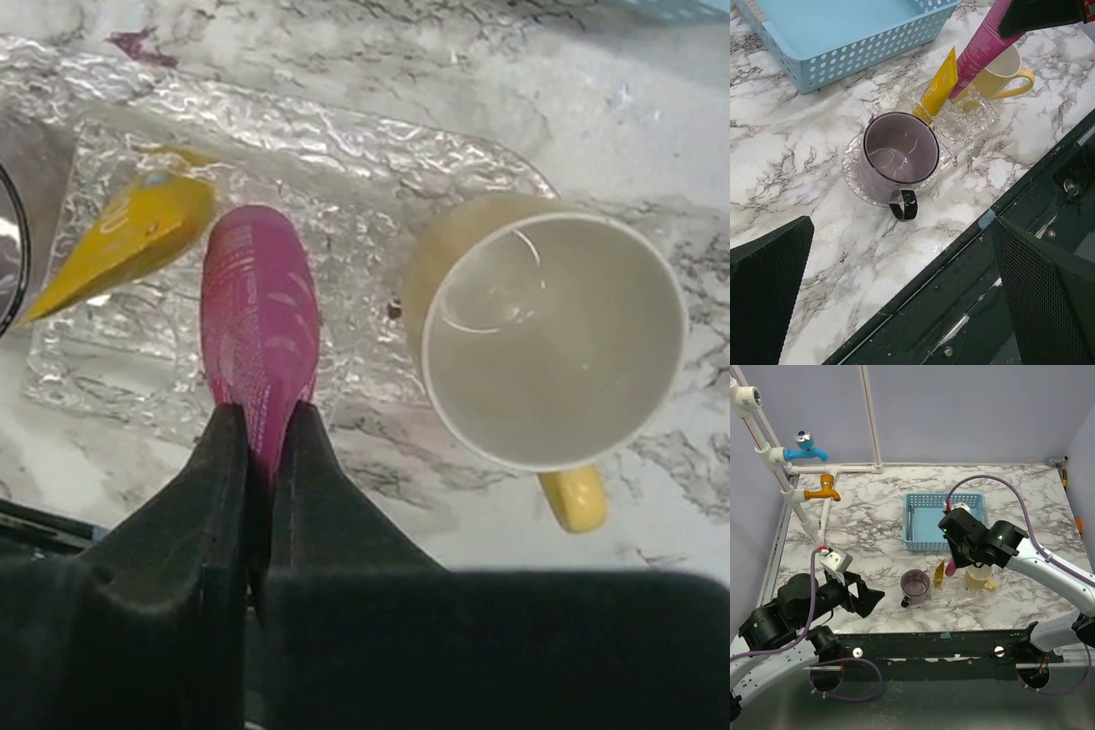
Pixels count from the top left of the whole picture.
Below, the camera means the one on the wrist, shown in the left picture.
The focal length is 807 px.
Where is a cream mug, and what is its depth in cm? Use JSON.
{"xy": [546, 337], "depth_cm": 31.6}
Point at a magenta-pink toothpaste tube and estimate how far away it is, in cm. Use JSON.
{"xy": [257, 323], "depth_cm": 15.8}
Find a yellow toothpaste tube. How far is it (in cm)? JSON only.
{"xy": [121, 241], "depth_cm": 20.2}
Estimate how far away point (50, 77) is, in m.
0.314
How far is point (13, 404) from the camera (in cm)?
35.1
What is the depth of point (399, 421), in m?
0.358
